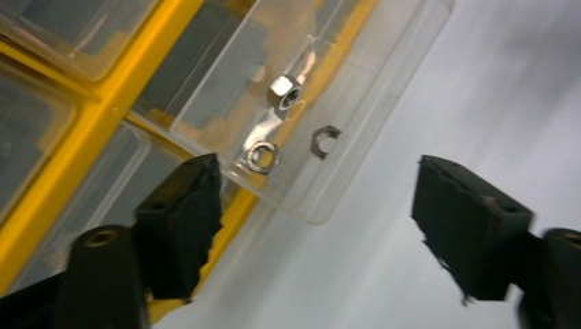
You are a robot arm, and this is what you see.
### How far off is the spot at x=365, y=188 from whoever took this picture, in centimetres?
30.2 cm

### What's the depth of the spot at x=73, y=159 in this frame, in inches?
4.6 in

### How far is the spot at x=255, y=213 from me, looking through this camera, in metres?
0.317 m

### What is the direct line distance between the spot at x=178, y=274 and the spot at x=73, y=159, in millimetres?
80 mm

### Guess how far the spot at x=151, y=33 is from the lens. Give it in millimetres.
123 mm

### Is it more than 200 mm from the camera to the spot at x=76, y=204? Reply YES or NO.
NO

